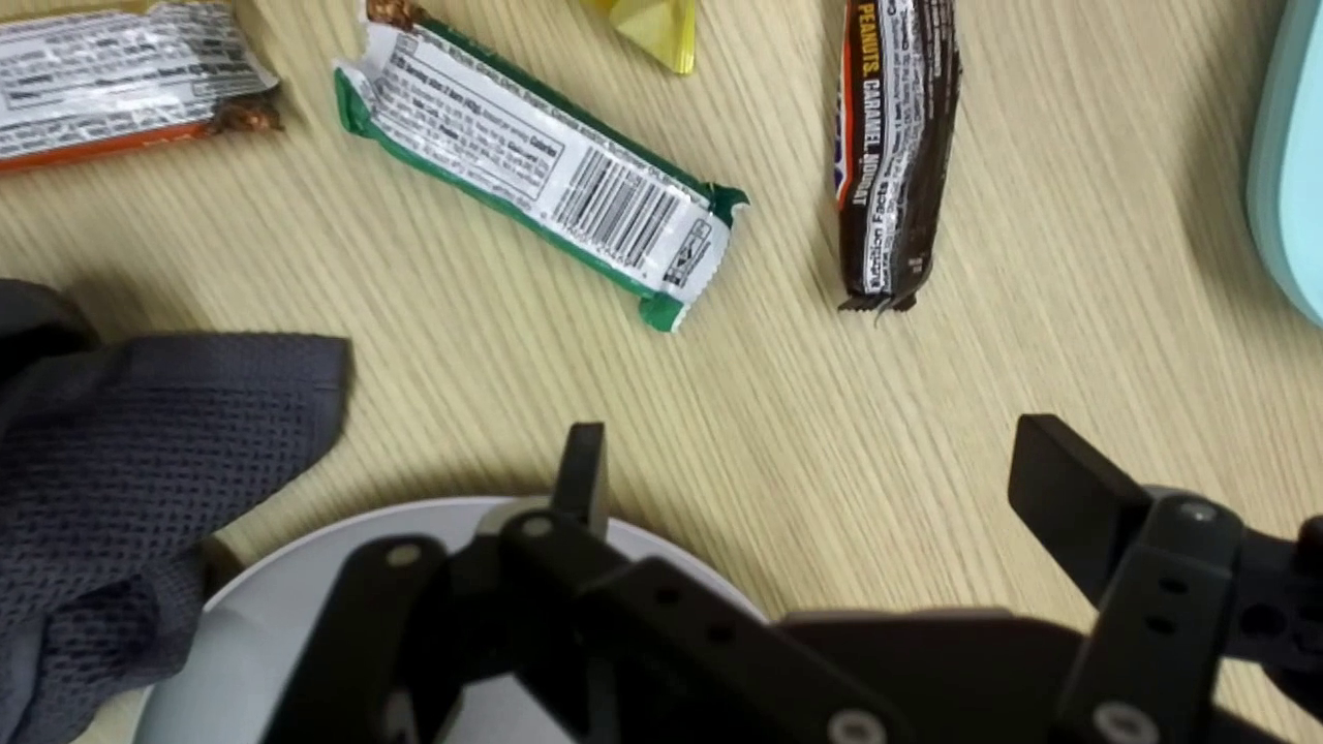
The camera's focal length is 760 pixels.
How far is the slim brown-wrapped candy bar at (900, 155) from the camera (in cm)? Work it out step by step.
Actual size ≈ 3.6 cm
Opposite edges: (834, 148), (948, 160)
Size in the image = √((948 - 834)² + (160 - 148)²) = 115 px
Distance from the camera = focal length × actual size / size in the image = 760 × 3.6 / 115 = 23.8 cm
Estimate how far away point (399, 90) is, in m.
0.218
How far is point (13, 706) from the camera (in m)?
0.248
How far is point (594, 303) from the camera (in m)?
0.258
